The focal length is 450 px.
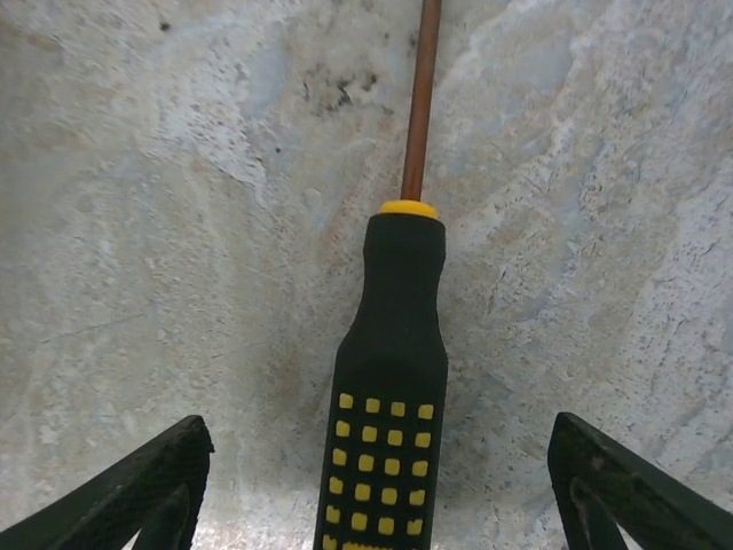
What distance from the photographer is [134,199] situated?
4.77 inches

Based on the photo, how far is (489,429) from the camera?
111mm

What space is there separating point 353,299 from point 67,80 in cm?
10.1

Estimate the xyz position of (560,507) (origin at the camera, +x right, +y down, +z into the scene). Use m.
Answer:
(0.038, 0.047, 0.090)

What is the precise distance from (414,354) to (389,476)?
2.4 cm

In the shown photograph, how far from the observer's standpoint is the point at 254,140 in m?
0.119

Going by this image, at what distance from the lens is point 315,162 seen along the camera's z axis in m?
0.118

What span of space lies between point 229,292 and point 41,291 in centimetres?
5.4

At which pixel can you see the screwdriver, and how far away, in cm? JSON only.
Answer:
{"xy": [389, 378], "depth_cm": 8.9}

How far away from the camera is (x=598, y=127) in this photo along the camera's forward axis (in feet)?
0.368

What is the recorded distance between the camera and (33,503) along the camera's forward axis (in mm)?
120

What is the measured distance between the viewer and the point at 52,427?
121 mm

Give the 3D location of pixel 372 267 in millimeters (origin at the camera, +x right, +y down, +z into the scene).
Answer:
(0, -2, 99)

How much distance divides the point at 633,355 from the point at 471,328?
0.040 m

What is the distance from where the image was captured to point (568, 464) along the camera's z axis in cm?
8.6
